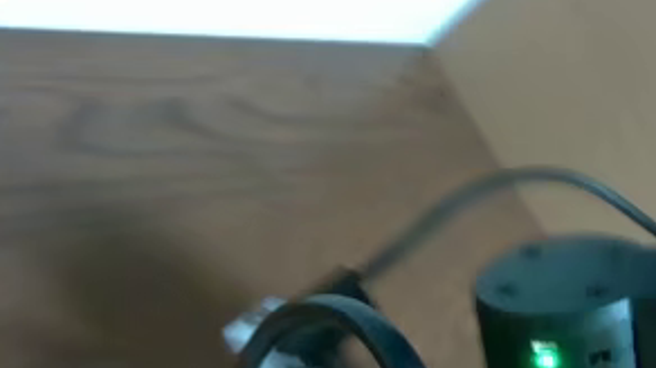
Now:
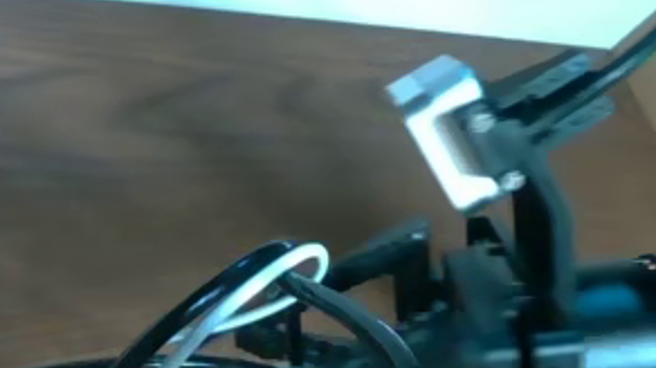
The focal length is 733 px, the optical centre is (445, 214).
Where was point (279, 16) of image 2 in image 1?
[51, 30]
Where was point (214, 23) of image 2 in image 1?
out of view
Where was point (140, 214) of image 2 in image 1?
out of view
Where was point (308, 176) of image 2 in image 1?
[108, 225]
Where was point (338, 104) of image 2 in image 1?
[135, 133]
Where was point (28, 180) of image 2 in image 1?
out of view
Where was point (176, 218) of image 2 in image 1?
out of view
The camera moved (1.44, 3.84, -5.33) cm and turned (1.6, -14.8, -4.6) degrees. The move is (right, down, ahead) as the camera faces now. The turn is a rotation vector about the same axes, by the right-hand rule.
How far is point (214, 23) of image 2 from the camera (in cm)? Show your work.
Same point in image 1: out of view, so can't triangulate
Depth ~ 59.1 cm
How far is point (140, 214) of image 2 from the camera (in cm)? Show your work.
Same point in image 1: out of view, so can't triangulate
Depth ~ 47.1 cm
